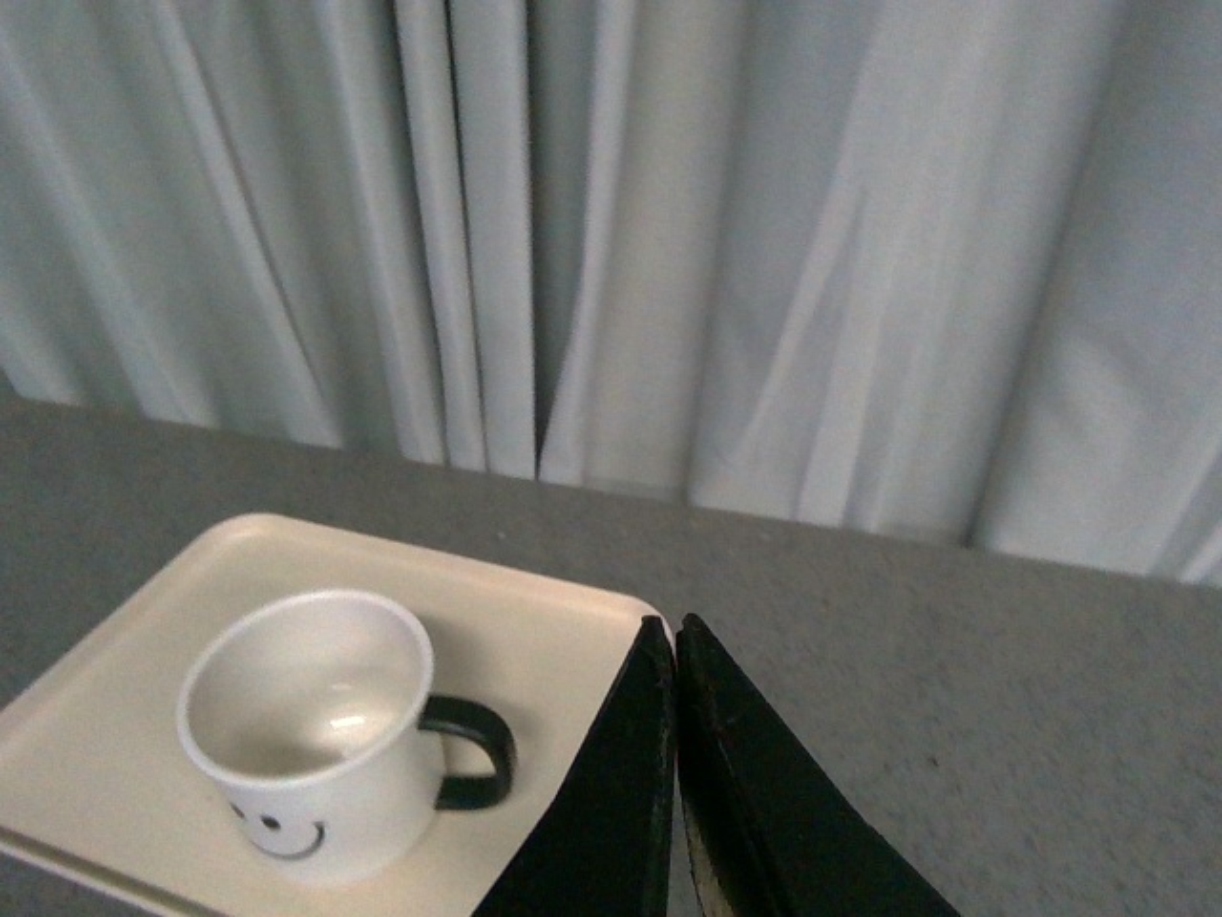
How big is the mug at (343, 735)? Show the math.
True span ≈ 12.0 cm
Edge pixels: (256, 612), (417, 839)
Apparent span = √((417 − 256)² + (839 − 612)²) = 278 px
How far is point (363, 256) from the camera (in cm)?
49.8
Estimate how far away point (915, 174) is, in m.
0.368
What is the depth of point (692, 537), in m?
0.520
